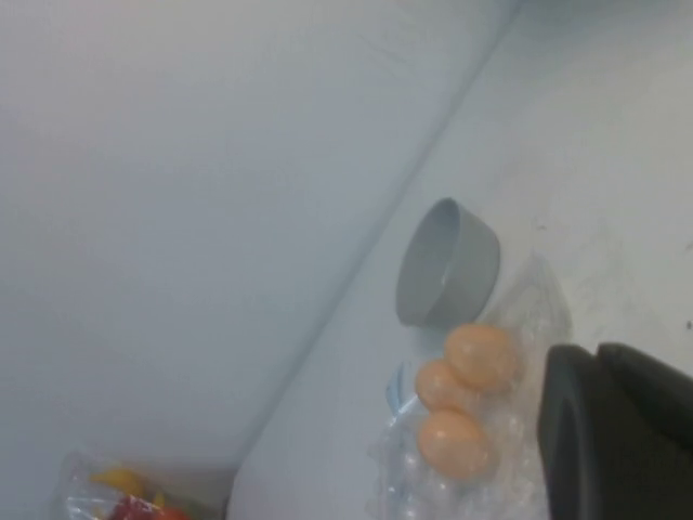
Calculate the distance from point (179, 420) to point (238, 441).
[A] 873 mm [B] 441 mm [C] 113 mm [D] 223 mm
Answer: C
Guess how far point (251, 415) is from the lens.
[A] 1125 mm [B] 791 mm [C] 1600 mm
Answer: A
From this vantage point, how far off is point (573, 197)?
[A] 478 mm [B] 224 mm
Answer: A
By what amount is point (454, 419) deeper than point (663, 339)?
[A] 61 mm [B] 31 mm [C] 120 mm
Answer: C
Estimate depth: point (256, 205).
[A] 449 mm [B] 3499 mm [C] 890 mm [D] 1765 mm
Answer: C
Taking 2700 mm as the threshold, is point (179, 420) beyond it from the camera?
[A] Yes [B] No
Answer: B
distance from camera to point (238, 441)?
[A] 1157 mm [B] 1764 mm [C] 759 mm [D] 2690 mm
Answer: A
What's the as-the-crow-flies distance from point (256, 205) to point (251, 415)?
[A] 414 mm [B] 224 mm [C] 65 mm [D] 121 mm
Answer: A
